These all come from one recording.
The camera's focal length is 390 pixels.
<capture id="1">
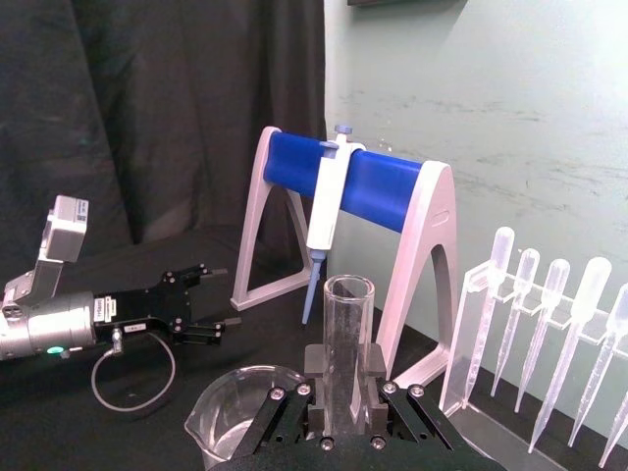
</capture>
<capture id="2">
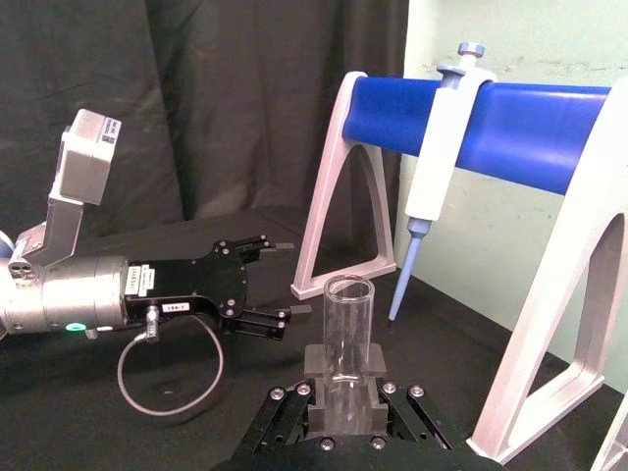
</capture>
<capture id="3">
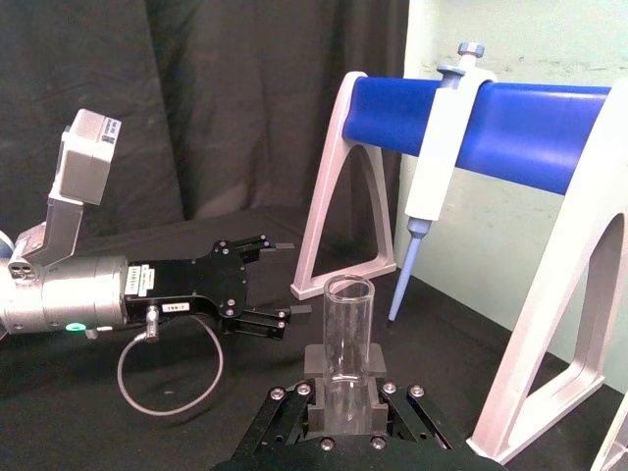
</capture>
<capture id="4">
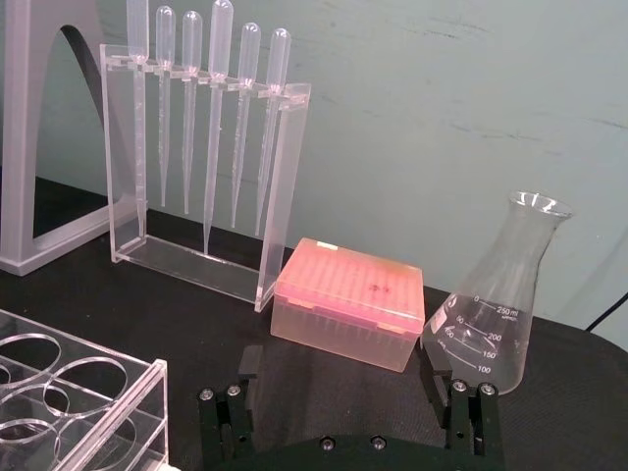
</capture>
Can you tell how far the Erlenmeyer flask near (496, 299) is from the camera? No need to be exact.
About 279 millimetres.
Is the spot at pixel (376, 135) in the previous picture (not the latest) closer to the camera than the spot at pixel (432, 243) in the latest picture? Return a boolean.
True
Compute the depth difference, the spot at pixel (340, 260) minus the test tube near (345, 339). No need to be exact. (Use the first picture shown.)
About 967 millimetres.
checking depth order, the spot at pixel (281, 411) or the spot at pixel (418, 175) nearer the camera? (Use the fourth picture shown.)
The spot at pixel (281, 411).
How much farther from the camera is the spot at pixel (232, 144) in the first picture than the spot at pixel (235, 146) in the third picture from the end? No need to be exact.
121 millimetres.
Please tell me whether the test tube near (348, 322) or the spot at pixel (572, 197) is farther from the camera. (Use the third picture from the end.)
The spot at pixel (572, 197).
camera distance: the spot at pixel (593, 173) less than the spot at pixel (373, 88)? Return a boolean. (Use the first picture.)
True
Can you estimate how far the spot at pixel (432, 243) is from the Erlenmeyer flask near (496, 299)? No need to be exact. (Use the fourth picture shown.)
About 466 millimetres.
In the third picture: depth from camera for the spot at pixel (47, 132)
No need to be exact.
About 579 millimetres.
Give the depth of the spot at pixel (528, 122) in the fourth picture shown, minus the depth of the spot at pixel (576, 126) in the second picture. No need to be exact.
368 millimetres.
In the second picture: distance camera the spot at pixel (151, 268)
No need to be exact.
About 324 millimetres.
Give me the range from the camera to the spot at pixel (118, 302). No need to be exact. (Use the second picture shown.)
About 294 millimetres.
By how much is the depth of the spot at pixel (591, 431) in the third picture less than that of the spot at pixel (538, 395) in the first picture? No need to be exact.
418 millimetres.
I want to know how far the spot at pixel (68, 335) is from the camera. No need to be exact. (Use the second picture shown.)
About 432 millimetres.
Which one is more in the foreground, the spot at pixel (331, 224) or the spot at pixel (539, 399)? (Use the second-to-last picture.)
The spot at pixel (539, 399).
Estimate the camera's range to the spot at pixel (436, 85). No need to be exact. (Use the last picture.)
About 619 millimetres.
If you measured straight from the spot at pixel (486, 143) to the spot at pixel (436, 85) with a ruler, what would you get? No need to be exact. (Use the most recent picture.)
About 129 millimetres.
